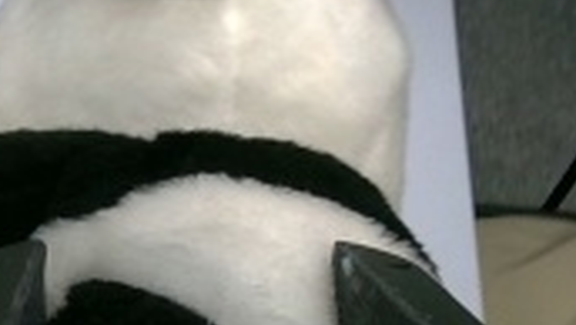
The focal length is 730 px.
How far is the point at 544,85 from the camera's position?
4.113 ft

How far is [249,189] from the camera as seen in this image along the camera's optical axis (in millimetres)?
133

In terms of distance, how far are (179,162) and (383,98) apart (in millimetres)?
50

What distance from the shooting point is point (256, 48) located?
0.15 meters

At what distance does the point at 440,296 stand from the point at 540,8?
52.49 inches

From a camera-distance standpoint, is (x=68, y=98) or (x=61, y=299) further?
(x=68, y=98)

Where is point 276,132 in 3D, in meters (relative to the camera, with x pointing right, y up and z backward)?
(-0.003, 0.006, -0.147)

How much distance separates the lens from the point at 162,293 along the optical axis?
0.386ft

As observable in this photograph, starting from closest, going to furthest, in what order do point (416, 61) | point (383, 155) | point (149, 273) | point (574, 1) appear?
1. point (149, 273)
2. point (383, 155)
3. point (416, 61)
4. point (574, 1)

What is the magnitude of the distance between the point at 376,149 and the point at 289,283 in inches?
2.51

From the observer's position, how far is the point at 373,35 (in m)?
0.16

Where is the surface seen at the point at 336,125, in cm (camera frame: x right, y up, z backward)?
(0.9, 0.7, -15.4)

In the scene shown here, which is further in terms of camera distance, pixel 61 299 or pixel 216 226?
pixel 216 226

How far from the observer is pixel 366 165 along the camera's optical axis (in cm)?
16.2

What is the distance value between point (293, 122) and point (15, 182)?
0.06m

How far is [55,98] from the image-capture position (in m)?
0.15

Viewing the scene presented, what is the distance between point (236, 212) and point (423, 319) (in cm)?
5.2

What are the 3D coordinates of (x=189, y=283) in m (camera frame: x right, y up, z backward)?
(-0.016, -0.020, -0.120)

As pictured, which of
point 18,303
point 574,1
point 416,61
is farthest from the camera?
point 574,1

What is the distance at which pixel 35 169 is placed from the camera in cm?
12.9

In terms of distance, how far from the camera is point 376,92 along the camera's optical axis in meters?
0.16

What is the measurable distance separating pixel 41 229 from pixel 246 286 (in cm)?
3.9

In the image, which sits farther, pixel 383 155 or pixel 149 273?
pixel 383 155
